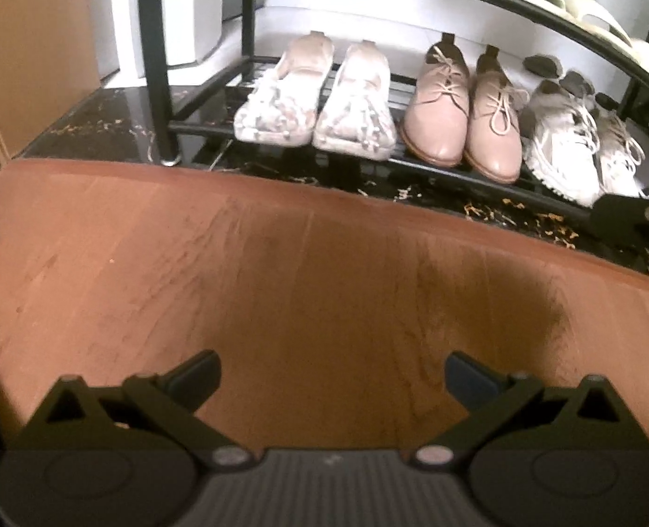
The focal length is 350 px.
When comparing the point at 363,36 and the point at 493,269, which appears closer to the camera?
the point at 493,269

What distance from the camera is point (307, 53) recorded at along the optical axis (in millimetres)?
370

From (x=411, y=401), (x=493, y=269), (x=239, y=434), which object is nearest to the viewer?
(x=239, y=434)

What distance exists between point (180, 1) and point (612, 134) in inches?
33.03

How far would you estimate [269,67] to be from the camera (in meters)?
0.658

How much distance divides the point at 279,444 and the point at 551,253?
38.1cm

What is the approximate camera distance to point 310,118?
11.93 inches

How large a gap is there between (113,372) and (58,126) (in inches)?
21.89

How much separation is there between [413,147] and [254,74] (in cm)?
42.1

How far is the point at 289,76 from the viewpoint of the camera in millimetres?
336

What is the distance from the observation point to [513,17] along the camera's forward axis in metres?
1.133

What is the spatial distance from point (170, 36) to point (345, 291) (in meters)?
0.701

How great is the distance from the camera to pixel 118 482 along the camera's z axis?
0.043 m

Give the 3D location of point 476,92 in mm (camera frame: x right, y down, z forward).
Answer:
(202, -231, 392)

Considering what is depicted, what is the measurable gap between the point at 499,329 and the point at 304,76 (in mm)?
330

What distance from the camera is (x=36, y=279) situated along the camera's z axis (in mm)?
273

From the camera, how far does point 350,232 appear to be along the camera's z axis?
1.162 ft

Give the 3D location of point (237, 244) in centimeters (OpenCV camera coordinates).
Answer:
(-8.4, -1.9, 32.8)

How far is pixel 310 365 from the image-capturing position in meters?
0.259

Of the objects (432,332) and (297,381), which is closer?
(297,381)

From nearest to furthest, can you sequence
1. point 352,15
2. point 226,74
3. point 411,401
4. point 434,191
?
1. point 411,401
2. point 434,191
3. point 226,74
4. point 352,15

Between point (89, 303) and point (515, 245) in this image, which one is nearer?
point (89, 303)

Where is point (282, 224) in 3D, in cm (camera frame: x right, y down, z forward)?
(-4.3, -4.0, 35.2)
